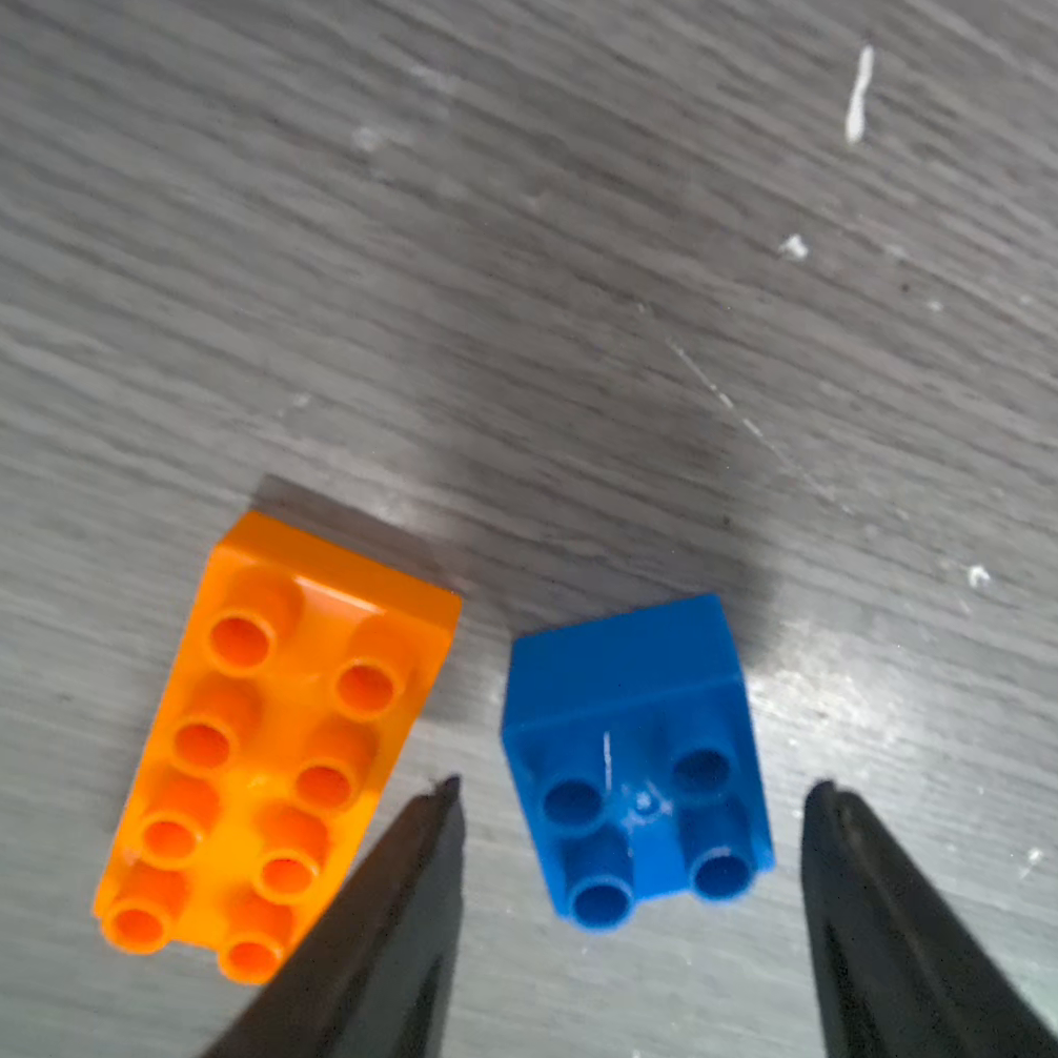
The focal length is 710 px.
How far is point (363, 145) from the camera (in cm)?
8.3
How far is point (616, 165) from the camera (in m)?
0.085
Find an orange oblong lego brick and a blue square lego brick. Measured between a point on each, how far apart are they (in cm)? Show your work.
Orange oblong lego brick: pixel (319, 634), depth ~ 9.1 cm
Blue square lego brick: pixel (627, 709), depth ~ 8.7 cm
Offset across the image ~ 4.0 cm
Depth offset = 9.1 - 8.7 = 0.4 cm
Distance = sqrt(offset across the image**2 + depth offset**2) = sqrt(4.0**2 + 0.4**2) = 4.0 cm
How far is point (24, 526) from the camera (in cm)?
9.4
